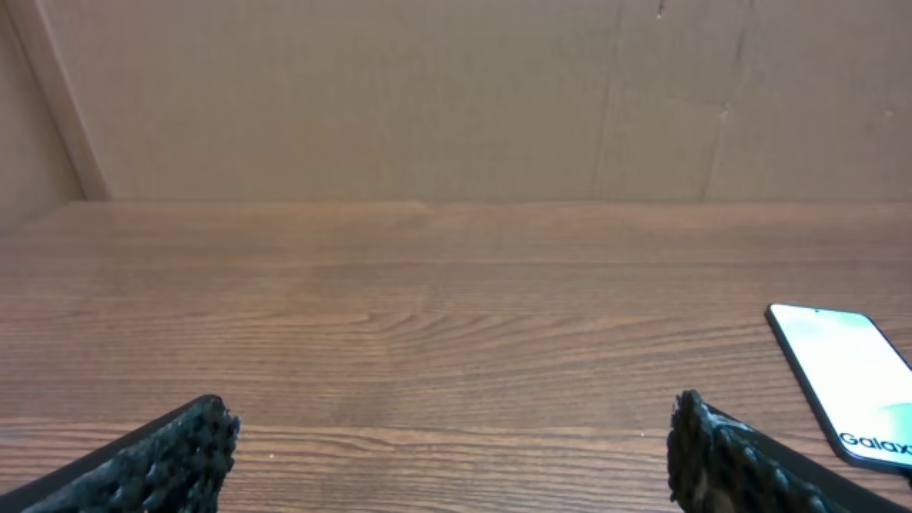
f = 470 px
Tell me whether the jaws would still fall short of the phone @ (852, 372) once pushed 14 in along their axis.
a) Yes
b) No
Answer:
b) No
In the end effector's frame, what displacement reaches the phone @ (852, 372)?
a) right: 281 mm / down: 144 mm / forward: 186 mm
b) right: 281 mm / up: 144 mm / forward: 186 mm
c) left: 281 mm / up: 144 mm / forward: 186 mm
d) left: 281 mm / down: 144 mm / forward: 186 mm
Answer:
a) right: 281 mm / down: 144 mm / forward: 186 mm
